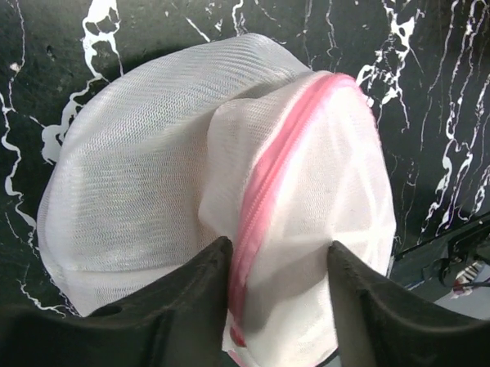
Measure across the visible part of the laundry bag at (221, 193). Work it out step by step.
Actual span ≈ 15.3 cm
Edges: (67, 134), (389, 259)
Apparent span = sqrt((389 - 67)^2 + (259 - 134)^2) = 345 px
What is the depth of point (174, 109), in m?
0.15
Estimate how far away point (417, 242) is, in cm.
43.8
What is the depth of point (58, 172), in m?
0.14
